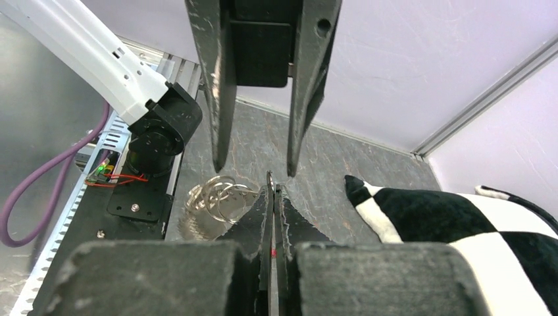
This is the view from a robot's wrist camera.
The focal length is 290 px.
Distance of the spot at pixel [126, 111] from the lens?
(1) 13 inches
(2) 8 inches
(1)
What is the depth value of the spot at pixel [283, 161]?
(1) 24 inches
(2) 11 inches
(1)
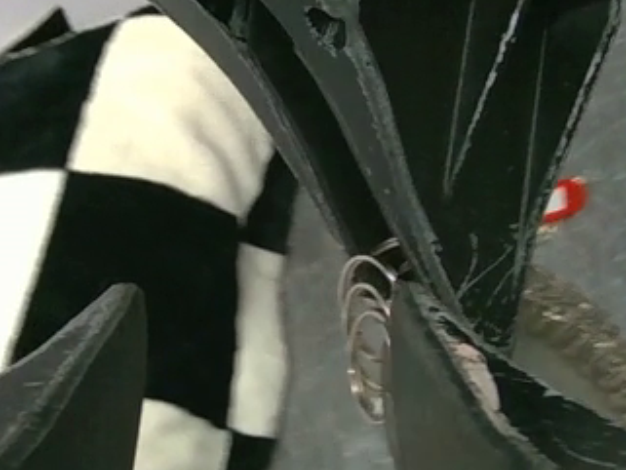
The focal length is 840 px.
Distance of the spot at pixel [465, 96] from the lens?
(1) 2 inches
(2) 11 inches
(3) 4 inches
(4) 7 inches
(4)
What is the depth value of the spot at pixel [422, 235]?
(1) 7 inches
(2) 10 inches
(1)
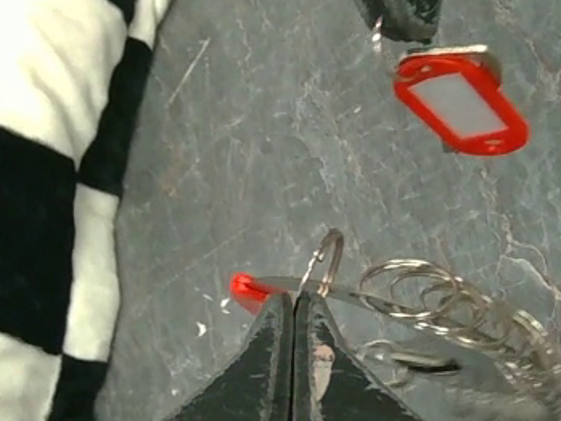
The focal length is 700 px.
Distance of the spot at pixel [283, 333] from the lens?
5 inches
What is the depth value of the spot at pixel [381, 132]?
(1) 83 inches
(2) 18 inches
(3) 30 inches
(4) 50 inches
(2)
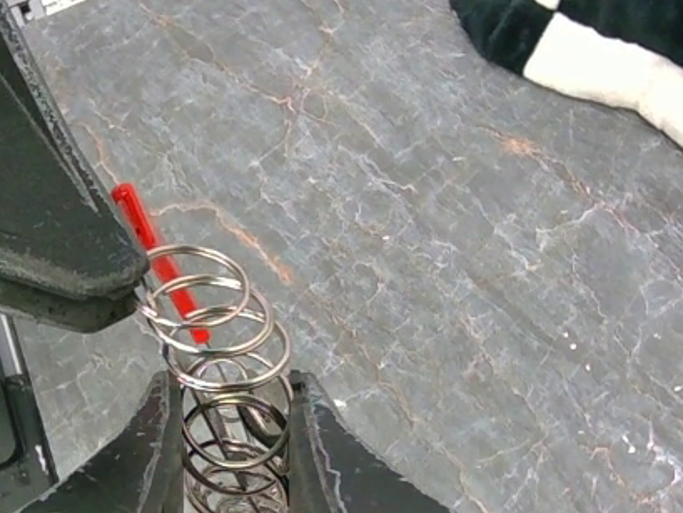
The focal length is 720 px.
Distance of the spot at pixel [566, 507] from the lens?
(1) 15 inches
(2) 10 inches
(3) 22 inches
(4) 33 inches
(1)
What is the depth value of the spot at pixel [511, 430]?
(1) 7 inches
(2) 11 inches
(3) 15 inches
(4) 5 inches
(3)
